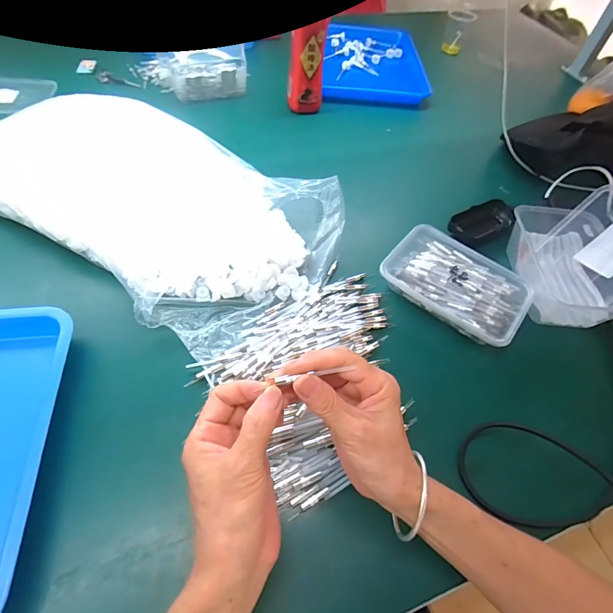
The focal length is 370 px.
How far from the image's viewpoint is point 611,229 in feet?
1.578

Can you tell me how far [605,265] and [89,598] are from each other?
2.094ft

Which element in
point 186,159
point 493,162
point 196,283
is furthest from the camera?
point 493,162

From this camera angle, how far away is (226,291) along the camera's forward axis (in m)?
0.446

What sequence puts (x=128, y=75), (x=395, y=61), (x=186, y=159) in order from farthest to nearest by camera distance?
(x=395, y=61), (x=128, y=75), (x=186, y=159)

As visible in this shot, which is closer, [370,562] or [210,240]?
[370,562]

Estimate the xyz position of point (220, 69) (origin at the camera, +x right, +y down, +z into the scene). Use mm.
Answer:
(-168, -462, 715)

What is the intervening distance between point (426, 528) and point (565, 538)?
43.44 inches

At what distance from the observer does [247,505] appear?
0.217 meters

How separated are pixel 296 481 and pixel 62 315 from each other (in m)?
0.295

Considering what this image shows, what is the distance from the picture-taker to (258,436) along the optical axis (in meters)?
0.232

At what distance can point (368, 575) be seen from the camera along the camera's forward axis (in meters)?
0.302

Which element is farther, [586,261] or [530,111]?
[530,111]

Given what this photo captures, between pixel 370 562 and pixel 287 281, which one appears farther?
pixel 287 281

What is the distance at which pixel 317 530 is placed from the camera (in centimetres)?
31.8

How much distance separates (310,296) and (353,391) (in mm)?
195

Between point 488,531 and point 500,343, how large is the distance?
0.205 m

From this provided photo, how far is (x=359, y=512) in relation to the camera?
32.5 centimetres

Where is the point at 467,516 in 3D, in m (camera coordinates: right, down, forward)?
(0.117, 0.152, 0.267)

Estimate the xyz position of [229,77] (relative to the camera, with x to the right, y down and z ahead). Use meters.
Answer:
(-0.149, -0.442, 0.709)

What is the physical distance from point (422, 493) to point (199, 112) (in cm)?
77.9

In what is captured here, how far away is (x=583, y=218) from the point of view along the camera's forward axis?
0.526m

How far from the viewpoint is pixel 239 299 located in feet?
1.488
